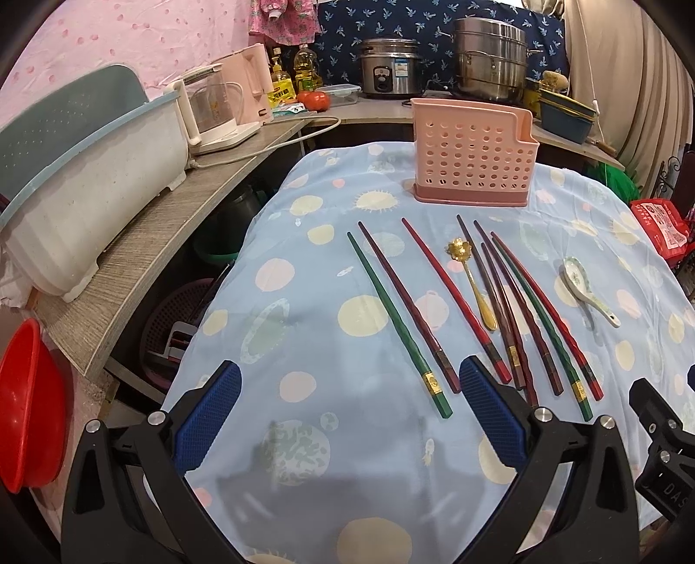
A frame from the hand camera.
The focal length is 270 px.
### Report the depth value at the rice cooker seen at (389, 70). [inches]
29 in or so.

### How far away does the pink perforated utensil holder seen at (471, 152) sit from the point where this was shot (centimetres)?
The pink perforated utensil holder seen at (471, 152) sits about 30 cm away.

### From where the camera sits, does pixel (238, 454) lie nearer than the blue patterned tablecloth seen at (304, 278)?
Yep.

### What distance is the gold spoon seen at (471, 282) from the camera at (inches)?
Looks like 10 in.

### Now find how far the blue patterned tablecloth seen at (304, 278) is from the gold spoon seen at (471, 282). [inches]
My estimate is 7 in.

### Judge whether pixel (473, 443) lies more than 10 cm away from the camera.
Yep.

